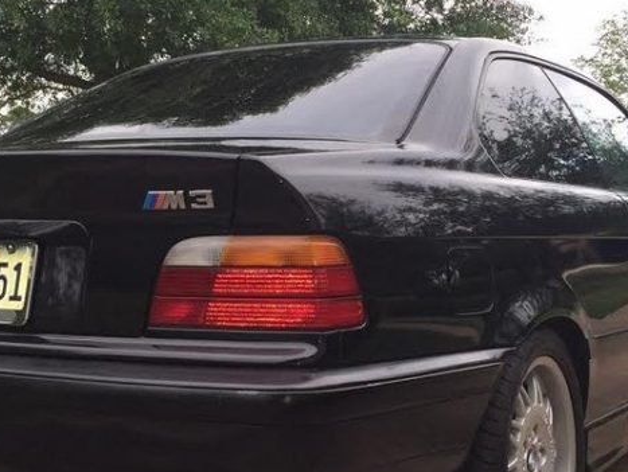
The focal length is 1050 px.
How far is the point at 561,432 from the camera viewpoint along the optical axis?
3036 mm

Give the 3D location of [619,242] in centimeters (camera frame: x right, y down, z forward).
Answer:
(99, 2, 342)

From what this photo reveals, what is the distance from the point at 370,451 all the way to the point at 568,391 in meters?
1.03

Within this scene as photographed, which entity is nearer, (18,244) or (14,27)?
(18,244)

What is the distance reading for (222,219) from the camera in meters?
2.20

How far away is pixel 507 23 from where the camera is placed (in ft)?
66.1

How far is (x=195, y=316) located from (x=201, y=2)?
12.4m

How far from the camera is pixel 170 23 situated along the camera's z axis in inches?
573

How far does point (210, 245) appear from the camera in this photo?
2.20m

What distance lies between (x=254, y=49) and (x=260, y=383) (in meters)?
1.77

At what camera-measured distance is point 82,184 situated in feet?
7.58

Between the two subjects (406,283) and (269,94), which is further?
(269,94)

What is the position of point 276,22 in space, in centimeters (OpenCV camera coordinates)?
(-56, -314, 1559)

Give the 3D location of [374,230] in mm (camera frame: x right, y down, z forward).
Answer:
(132, -11, 2289)

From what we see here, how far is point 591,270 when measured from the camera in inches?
124

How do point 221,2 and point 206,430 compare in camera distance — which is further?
point 221,2

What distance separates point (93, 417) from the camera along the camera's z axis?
7.12ft

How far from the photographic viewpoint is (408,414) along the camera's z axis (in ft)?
7.46

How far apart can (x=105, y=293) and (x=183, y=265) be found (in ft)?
0.66

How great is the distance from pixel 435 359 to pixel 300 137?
2.19 feet

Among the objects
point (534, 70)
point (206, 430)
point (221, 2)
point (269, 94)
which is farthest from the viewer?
point (221, 2)

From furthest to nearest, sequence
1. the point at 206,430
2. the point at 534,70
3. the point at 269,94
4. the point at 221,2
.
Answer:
the point at 221,2 → the point at 534,70 → the point at 269,94 → the point at 206,430

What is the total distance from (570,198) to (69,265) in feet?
5.13
